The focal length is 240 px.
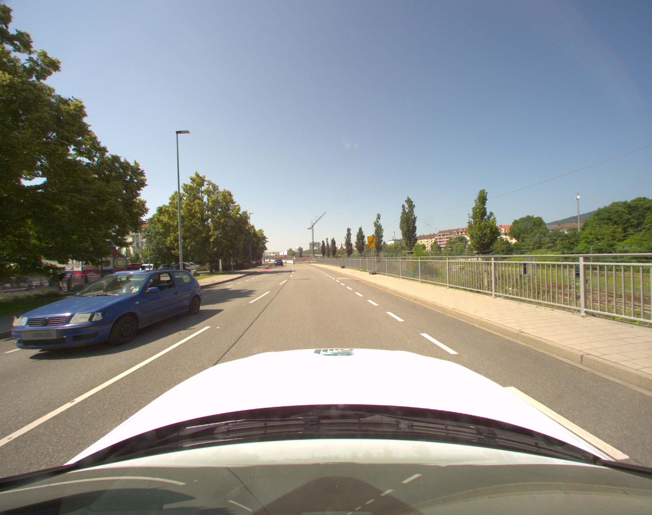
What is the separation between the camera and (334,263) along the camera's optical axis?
41122 mm

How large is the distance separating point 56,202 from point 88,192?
38.6 inches

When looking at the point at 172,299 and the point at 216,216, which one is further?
the point at 216,216

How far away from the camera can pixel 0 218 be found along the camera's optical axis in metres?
9.19

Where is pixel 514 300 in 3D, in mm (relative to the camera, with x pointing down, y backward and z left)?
(1255, -6958, -5231)

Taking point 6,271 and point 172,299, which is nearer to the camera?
point 172,299

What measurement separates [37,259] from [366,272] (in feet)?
65.4

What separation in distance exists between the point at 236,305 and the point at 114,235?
9.41m

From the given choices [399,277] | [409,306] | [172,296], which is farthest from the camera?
[399,277]

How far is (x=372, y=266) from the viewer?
832 inches

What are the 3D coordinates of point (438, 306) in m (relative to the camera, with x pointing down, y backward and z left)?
(1.44, -7.05, -3.10)

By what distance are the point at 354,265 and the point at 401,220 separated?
11.5 meters

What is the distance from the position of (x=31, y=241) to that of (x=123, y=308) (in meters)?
11.6

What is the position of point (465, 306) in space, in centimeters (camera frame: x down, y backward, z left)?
(134, -653, -363)

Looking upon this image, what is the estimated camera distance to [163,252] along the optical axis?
111 feet

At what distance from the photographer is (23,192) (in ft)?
30.6

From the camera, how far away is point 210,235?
25991mm

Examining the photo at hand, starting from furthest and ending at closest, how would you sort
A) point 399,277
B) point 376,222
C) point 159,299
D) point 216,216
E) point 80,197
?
point 216,216
point 376,222
point 399,277
point 80,197
point 159,299

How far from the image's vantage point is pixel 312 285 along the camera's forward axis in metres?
13.5

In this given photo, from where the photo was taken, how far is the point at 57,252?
30.8 feet

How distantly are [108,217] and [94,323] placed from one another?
8.39 m

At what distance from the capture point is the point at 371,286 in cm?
1248

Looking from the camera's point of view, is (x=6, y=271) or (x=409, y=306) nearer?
(x=409, y=306)
